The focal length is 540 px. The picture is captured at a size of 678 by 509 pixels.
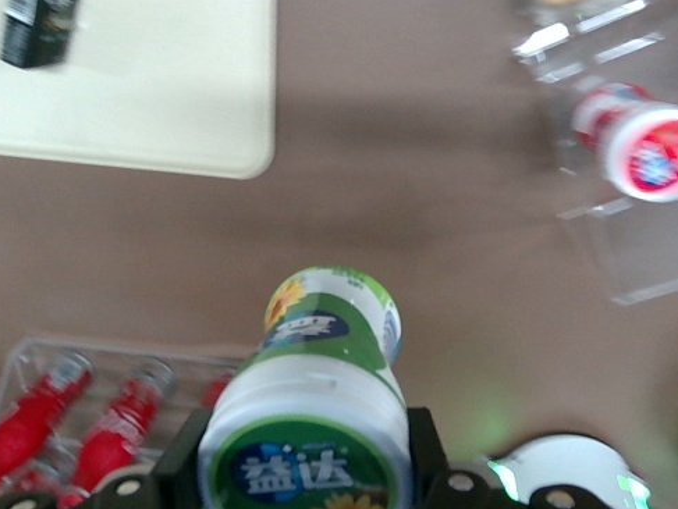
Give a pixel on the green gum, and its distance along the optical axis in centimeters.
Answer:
(308, 452), 12.6 centimeters

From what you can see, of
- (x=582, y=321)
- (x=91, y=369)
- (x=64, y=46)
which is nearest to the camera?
(x=64, y=46)

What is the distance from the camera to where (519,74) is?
1.463ft

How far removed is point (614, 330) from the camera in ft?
1.816

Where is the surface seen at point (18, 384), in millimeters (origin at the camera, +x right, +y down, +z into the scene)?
(-399, 162, 673)

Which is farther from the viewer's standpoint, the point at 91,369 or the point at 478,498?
the point at 91,369

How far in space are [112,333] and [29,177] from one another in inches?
7.69

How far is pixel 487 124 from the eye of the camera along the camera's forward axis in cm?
46.9

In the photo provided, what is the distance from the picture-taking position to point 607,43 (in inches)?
16.80

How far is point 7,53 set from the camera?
16.93 inches

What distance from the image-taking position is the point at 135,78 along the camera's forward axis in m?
0.483

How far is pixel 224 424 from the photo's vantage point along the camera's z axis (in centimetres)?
12.7

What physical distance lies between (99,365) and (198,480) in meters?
0.578

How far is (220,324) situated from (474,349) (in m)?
0.281

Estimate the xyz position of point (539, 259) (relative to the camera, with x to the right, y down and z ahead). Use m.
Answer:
(0.198, 0.005, 0.525)

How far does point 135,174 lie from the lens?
529 mm

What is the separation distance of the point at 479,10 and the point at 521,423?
1.488 feet
